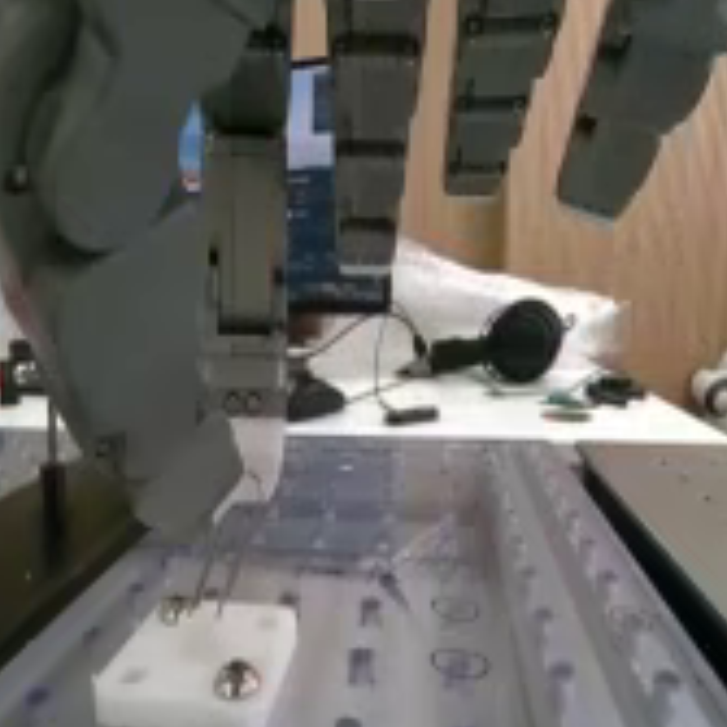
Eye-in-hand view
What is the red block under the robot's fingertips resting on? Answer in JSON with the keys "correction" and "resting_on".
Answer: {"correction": "the block is white, not red", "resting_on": "a clear plastic surface"}
Next, the distance between the spot at (198, 672) and the spot at pixel (132, 576).
Answer: about 6.9cm
What's the range from the camera to the spot at (198, 672)?
Answer: about 13.3cm
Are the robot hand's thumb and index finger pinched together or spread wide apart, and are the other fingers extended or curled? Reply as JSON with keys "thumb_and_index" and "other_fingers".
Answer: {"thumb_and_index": "pinched together", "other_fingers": "extended"}
What's the distance from my viewpoint to the spot at pixel (132, 576)?
Answer: about 19.0cm
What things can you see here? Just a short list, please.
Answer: Grey robot fingers, thin metal prongs, white block, shiny screws, clear plastic surface, screen, cables, round black object, white table
Which of the spot at pixel (363, 546) and the spot at pixel (407, 467) is at the front, depth-wise?
Answer: the spot at pixel (363, 546)
